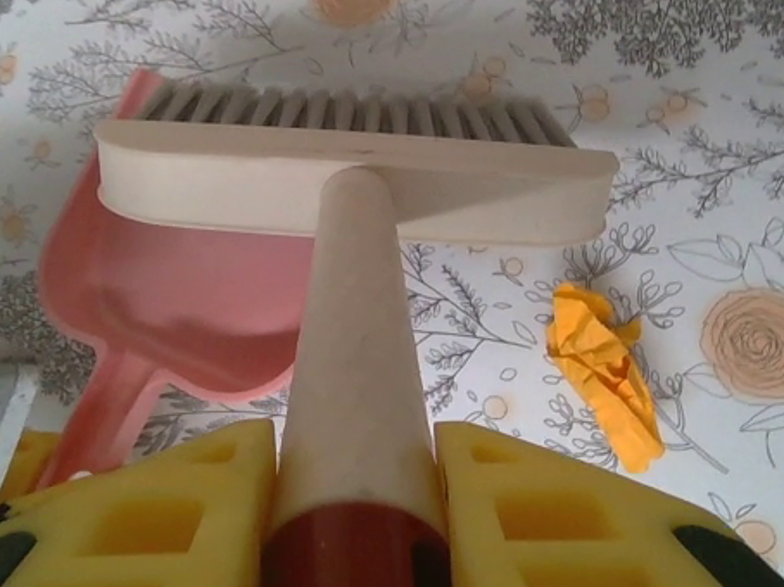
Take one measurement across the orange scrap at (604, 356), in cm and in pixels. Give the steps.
Actual span ≈ 6.0 cm
Opposite edges: (559, 287), (664, 445)
Span in the image = √((664 − 559)² + (445 − 287)²) = 190 px
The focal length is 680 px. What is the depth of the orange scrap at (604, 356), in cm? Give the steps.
Distance = focal length × actual span / span in the image = 680 × 6.0 / 190 = 21.5 cm
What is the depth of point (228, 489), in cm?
7.3
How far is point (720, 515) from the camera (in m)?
0.231
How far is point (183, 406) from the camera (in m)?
0.298
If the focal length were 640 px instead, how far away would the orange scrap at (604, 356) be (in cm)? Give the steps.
Distance = focal length × actual span / span in the image = 640 × 6.0 / 190 = 20.2 cm
